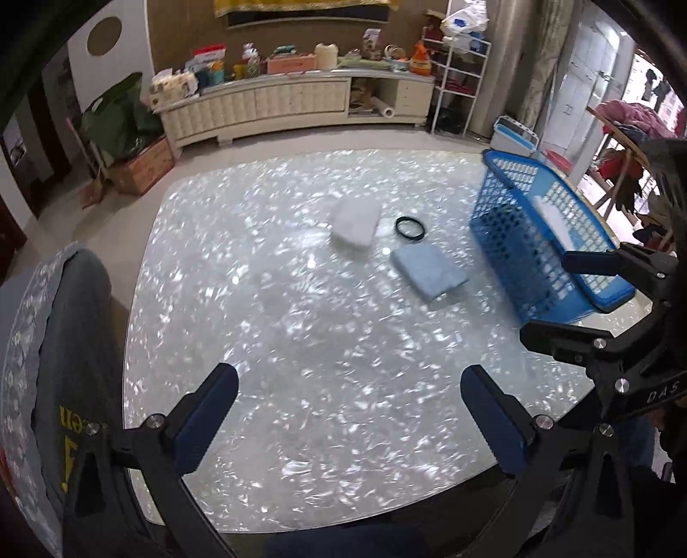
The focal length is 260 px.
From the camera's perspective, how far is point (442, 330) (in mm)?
287

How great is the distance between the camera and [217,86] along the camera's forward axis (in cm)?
97.2

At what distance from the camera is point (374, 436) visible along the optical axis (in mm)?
221

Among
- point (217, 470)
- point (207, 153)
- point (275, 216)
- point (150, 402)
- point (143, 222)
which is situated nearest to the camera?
point (217, 470)

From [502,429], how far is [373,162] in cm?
50.2

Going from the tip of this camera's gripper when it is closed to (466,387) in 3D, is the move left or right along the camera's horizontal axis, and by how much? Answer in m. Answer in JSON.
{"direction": "right", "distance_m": 0.052}

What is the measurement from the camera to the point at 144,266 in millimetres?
307

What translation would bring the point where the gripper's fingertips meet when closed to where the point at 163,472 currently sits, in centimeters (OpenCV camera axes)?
(-4.7, 1.3, -8.8)

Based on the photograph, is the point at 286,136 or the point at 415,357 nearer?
the point at 415,357

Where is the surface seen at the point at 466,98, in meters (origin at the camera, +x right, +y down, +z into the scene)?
(0.889, -1.405, 1.432)

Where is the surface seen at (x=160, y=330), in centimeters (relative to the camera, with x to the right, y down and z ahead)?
(-22.6, 5.2, 25.8)

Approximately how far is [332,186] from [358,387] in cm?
32.1

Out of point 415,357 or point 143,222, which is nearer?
point 415,357

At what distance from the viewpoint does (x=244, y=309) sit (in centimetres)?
28.5

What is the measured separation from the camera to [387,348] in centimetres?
27.2

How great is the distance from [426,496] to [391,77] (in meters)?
1.82

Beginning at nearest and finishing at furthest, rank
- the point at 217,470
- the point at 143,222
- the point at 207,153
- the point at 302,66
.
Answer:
the point at 217,470 < the point at 143,222 < the point at 302,66 < the point at 207,153

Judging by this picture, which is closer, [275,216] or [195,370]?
[195,370]

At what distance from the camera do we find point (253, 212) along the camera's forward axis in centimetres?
37.4

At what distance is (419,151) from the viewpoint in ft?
1.70

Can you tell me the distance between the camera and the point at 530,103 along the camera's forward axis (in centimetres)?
127.3

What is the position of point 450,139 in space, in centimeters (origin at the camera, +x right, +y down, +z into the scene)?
(73.4, -104.9, 154.7)

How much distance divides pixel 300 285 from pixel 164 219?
28.7 centimetres

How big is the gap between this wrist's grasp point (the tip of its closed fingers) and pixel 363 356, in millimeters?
141

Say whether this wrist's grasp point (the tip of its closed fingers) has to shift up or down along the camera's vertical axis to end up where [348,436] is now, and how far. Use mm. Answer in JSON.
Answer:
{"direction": "down", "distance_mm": 105}

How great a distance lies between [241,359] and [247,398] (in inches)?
1.67

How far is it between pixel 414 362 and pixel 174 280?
31.8 cm
